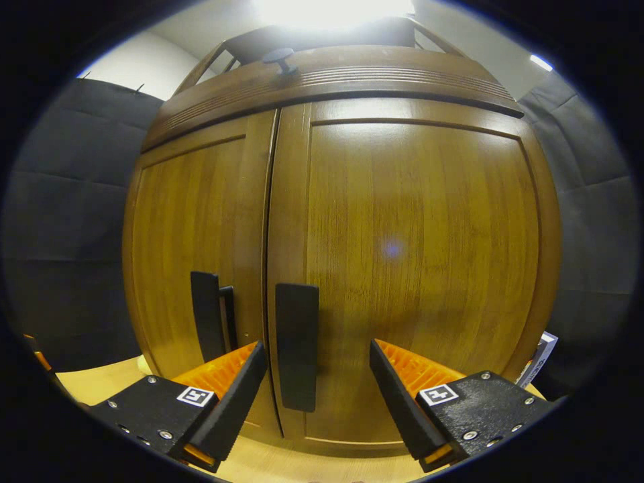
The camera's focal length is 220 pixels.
(1) Using depth, how far is the spot at [168, 313] from the spot at [302, 300] in m?
Solution: ~0.198 metres
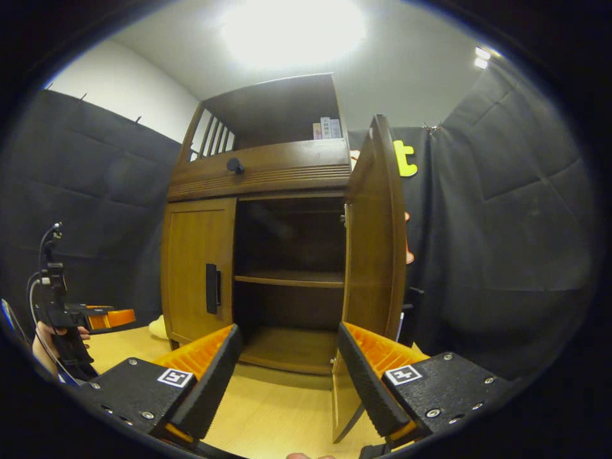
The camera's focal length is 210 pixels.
(2) Using depth, how far is the spot at [125, 250] from the spot at [459, 266] in m?
Solution: ~1.782 metres
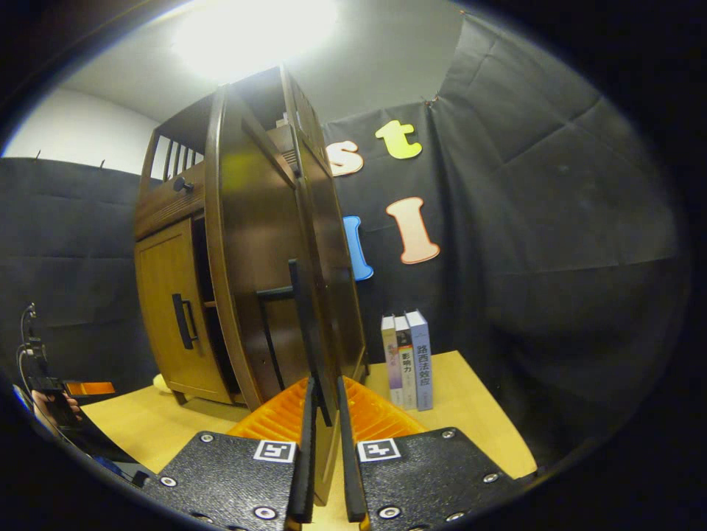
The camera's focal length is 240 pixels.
(3) Using depth, how far is the spot at [138, 318] from the spot at [373, 313] in m?
Solution: ~1.283 metres
